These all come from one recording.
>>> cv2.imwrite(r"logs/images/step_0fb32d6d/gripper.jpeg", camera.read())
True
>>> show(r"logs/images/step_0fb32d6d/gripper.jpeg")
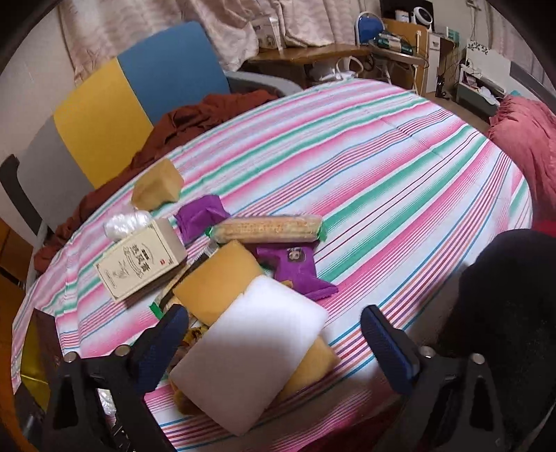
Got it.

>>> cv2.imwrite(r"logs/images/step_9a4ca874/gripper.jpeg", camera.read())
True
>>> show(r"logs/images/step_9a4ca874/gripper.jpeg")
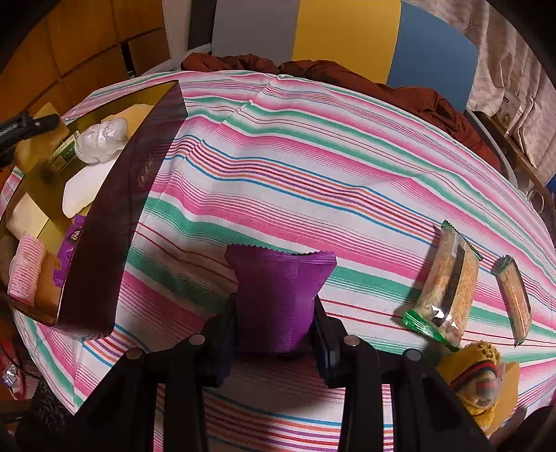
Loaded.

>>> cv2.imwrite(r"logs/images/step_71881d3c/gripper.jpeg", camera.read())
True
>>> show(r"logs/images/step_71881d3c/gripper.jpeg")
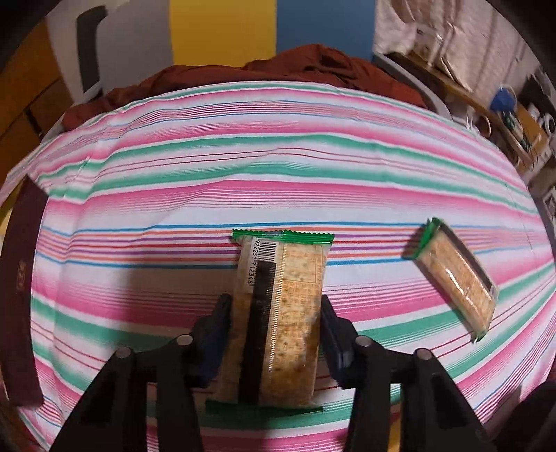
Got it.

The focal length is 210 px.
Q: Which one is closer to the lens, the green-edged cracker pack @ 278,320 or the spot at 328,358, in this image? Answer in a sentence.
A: Comparing the green-edged cracker pack @ 278,320 and the spot at 328,358, the smaller distance from the camera belongs to the spot at 328,358.
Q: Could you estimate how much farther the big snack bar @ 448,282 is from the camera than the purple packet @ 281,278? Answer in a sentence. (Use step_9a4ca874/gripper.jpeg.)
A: The depth of the big snack bar @ 448,282 exceeds that of the purple packet @ 281,278 by 2.3 cm.
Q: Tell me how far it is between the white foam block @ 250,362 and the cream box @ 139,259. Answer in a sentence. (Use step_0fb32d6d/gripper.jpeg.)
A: The actual distance between the white foam block @ 250,362 and the cream box @ 139,259 is close to 15.4 cm.
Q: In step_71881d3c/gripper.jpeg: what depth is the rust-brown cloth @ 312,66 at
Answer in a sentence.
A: Seen from the camera, the rust-brown cloth @ 312,66 lies at a depth of 33.3 cm.
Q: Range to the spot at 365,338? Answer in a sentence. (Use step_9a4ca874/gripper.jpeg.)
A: The camera is separated from the spot at 365,338 by 11.7 cm.
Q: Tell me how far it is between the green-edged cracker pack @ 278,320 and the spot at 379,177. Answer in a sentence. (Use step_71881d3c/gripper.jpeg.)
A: The distance of the green-edged cracker pack @ 278,320 from the spot at 379,177 is about 16.0 cm.
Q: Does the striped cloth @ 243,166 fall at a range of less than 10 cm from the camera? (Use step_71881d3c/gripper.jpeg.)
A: No
